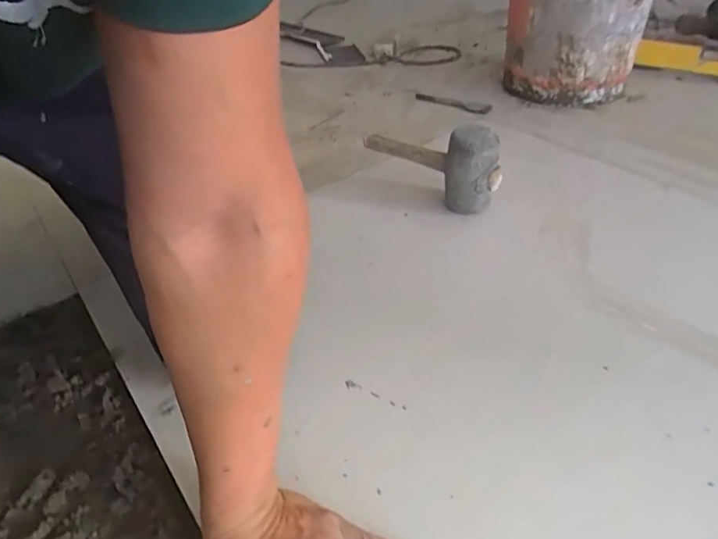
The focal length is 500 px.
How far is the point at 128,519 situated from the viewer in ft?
1.43

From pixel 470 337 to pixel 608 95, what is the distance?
0.70 metres

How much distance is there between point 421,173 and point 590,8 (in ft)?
1.57

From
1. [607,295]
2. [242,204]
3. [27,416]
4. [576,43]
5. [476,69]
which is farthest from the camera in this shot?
[476,69]

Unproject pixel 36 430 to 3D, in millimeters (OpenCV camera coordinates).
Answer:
(-323, 161, 512)

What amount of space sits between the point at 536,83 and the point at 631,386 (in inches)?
29.74

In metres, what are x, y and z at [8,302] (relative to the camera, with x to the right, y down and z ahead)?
(-0.490, 0.047, 0.717)

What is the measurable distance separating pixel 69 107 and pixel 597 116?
0.97 meters

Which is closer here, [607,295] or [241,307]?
[241,307]

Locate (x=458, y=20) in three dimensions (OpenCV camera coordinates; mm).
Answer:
(351, -871, 1724)

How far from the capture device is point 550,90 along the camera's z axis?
1.02 m

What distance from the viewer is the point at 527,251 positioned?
2.180 ft

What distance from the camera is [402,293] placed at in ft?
2.32

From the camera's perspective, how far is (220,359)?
0.955 feet

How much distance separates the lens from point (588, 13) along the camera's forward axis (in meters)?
0.91

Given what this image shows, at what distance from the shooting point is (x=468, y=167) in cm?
68.9

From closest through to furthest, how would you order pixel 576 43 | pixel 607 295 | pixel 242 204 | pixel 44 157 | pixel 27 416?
1. pixel 242 204
2. pixel 44 157
3. pixel 27 416
4. pixel 607 295
5. pixel 576 43

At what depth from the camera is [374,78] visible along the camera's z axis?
49.37 inches

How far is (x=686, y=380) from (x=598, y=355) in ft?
0.27

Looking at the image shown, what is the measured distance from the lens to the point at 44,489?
0.46m

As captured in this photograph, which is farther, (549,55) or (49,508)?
(549,55)

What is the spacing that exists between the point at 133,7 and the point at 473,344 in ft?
1.71

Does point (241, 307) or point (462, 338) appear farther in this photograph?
point (462, 338)
